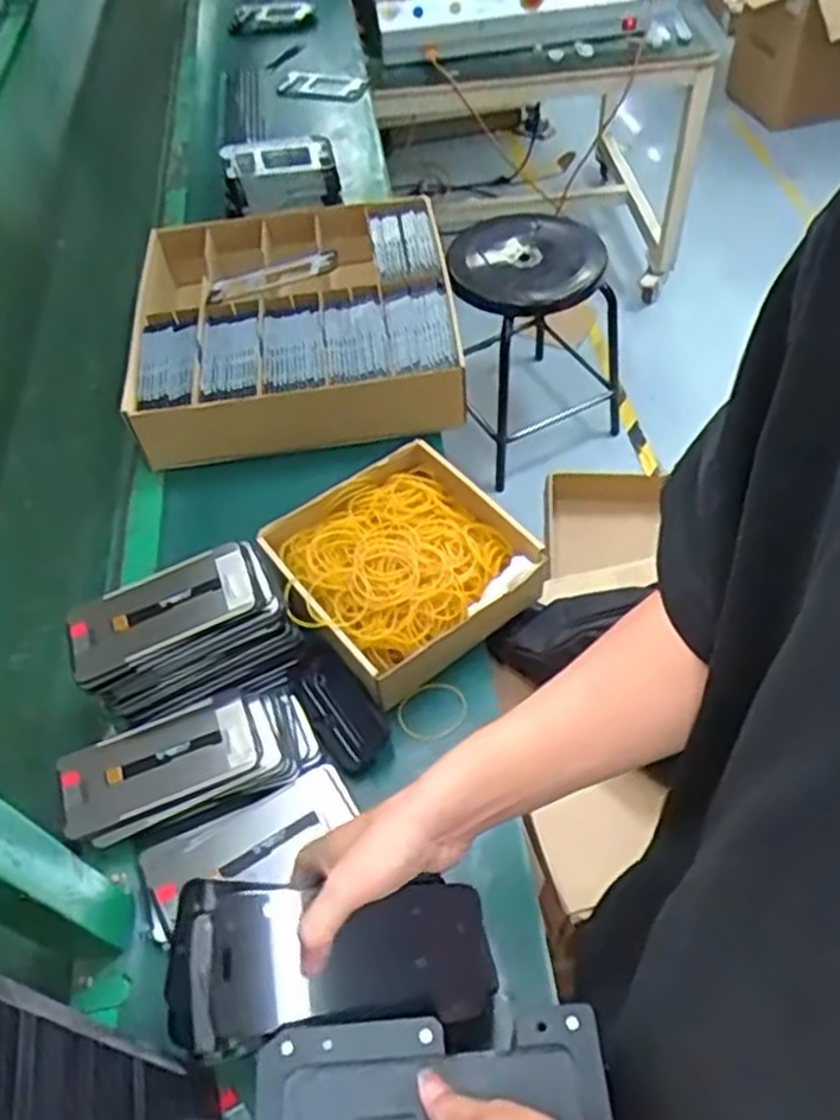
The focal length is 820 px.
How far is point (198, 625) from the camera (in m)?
0.650
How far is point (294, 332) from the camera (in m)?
0.918
